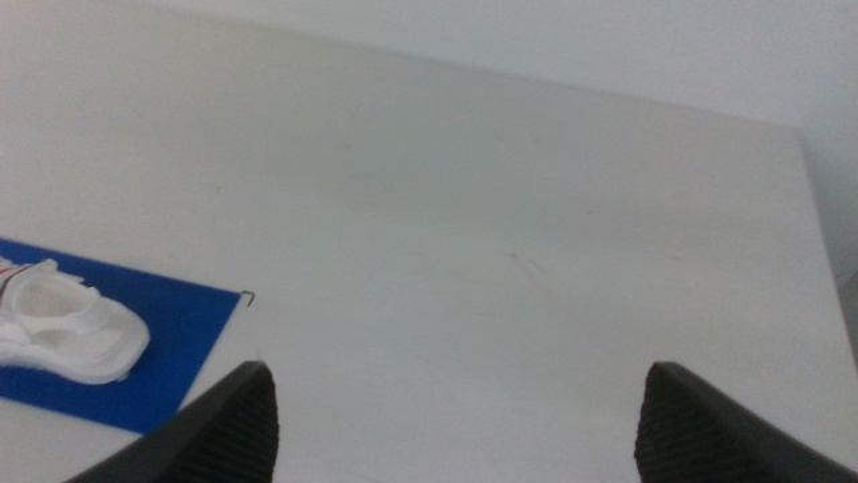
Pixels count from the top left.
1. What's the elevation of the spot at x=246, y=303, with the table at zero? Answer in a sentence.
It's 0 mm up.
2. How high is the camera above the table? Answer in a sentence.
It's 323 mm up.
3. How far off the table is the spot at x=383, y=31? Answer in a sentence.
It's 23 mm up.
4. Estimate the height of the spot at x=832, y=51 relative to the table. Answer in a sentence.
It's 68 mm up.
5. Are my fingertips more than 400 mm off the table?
nope
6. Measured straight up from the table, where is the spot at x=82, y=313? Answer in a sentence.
It's 48 mm up.
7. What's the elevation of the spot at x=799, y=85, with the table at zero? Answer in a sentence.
Its height is 33 mm.
